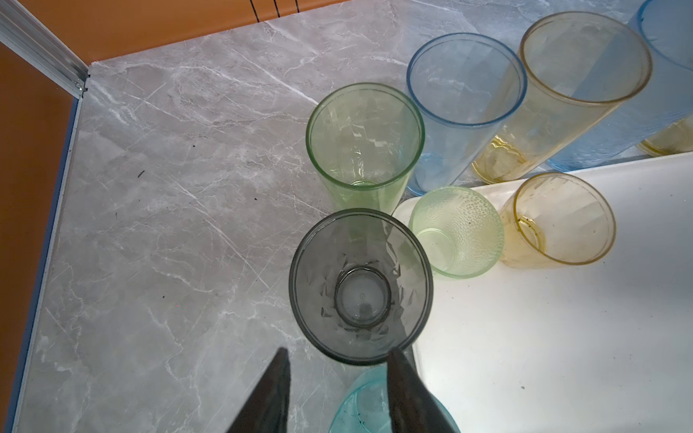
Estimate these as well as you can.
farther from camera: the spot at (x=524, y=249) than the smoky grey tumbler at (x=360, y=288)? No
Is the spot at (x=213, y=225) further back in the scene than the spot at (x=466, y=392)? Yes
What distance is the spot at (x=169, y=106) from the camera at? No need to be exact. 391 mm
